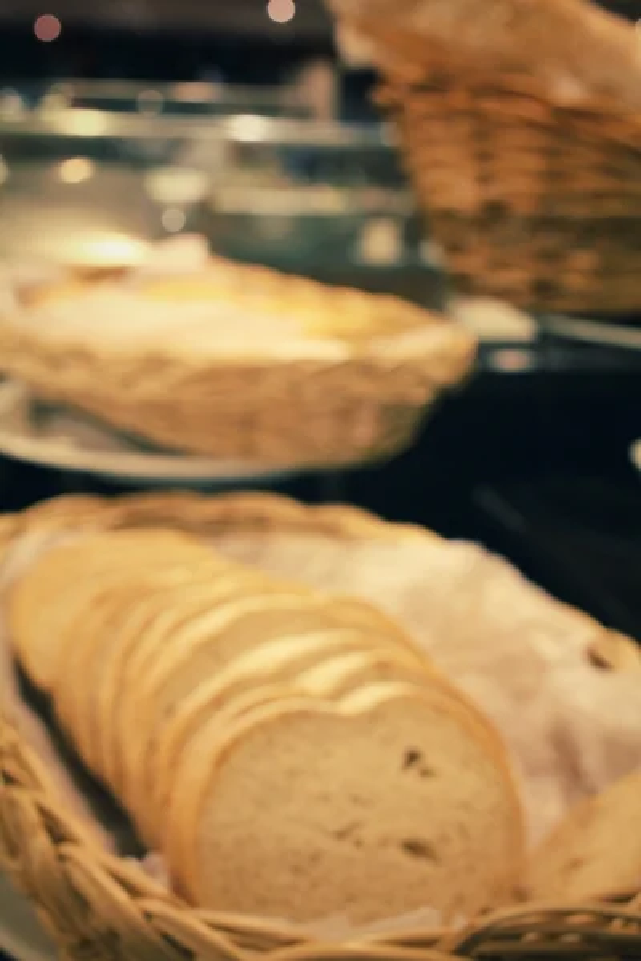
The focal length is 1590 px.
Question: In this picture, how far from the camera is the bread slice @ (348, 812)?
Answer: 50.5 centimetres

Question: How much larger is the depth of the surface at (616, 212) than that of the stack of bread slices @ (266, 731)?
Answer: 24.9 centimetres

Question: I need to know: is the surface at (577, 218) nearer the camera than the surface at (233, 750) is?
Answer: no

